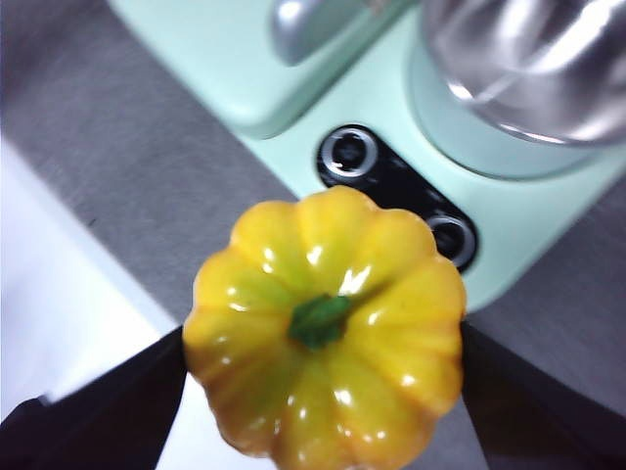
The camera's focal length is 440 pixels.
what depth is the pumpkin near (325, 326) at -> 0.11 m
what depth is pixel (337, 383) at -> 0.10 m
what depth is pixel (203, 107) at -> 0.38 m
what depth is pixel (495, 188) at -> 0.30 m
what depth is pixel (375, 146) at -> 0.29 m
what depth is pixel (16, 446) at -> 0.07 m
